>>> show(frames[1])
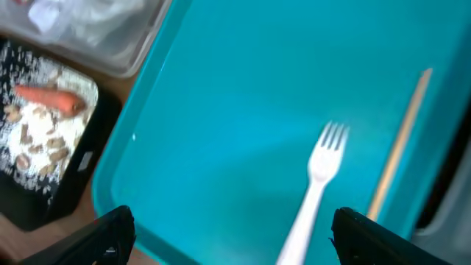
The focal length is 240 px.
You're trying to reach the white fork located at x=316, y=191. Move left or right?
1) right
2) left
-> 1) right
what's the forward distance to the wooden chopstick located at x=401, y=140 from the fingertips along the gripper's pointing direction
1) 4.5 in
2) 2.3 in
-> 1) 4.5 in
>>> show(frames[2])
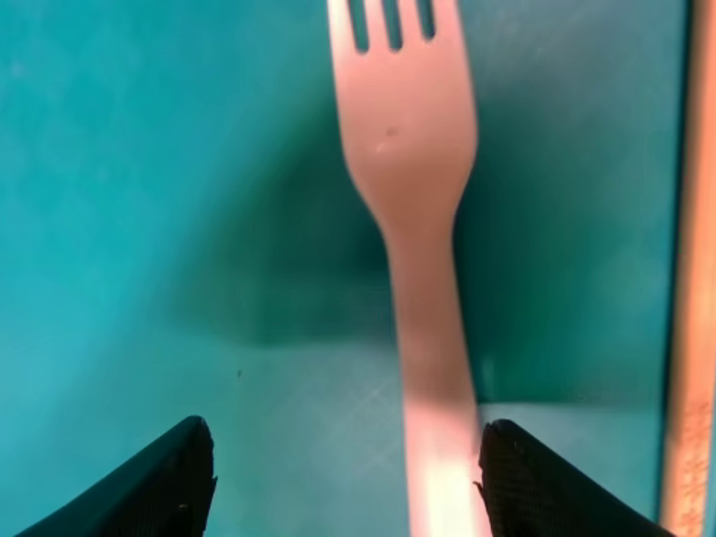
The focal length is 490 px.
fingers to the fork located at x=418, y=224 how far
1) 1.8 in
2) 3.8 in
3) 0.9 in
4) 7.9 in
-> 1) 1.8 in
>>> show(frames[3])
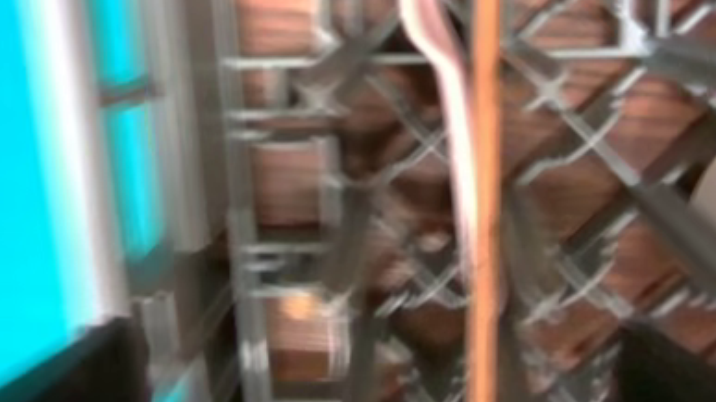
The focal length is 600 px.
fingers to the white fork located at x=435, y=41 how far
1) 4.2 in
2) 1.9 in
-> 1) 4.2 in
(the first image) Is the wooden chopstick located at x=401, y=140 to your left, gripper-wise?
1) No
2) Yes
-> 1) No
